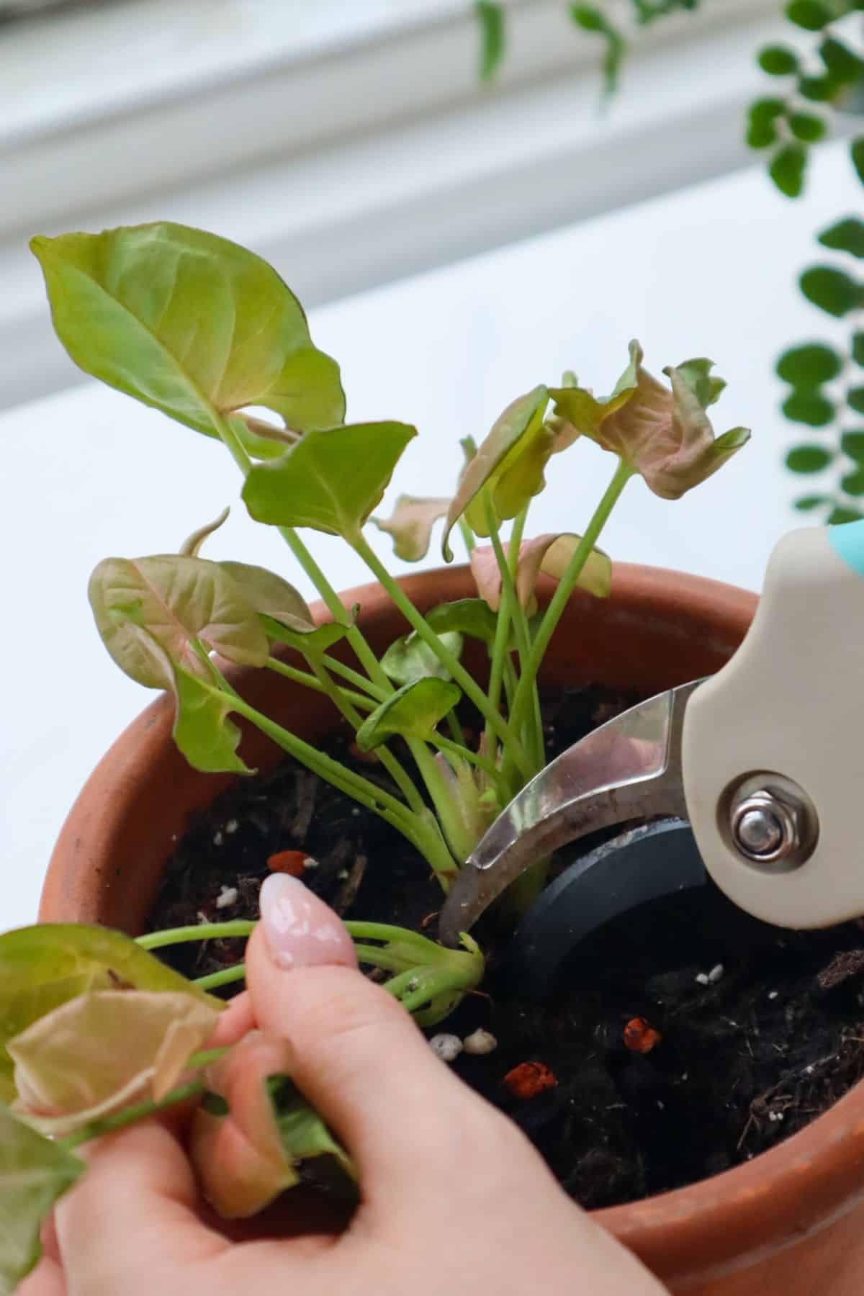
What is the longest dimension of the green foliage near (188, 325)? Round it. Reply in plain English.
I'd put the green foliage near (188, 325) at 0.06 metres.
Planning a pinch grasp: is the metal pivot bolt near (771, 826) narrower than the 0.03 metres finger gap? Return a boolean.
True
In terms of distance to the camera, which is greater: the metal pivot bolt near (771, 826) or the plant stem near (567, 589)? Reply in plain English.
The plant stem, I'd say.
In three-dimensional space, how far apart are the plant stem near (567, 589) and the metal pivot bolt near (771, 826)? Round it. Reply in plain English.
Approximately 0.07 metres.
